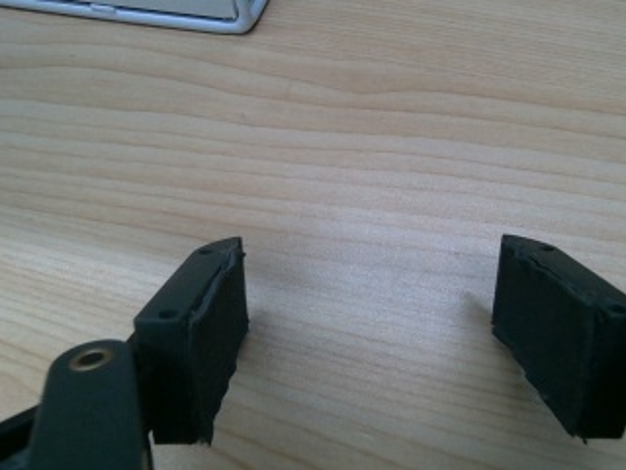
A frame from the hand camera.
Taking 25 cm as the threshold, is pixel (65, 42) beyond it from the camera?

nope

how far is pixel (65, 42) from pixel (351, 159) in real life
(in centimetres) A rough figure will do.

~12 cm

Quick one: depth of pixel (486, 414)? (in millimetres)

~93 mm

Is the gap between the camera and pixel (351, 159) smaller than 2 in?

nope

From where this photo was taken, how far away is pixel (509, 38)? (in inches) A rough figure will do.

~6 in

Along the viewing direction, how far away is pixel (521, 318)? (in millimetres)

~78 mm

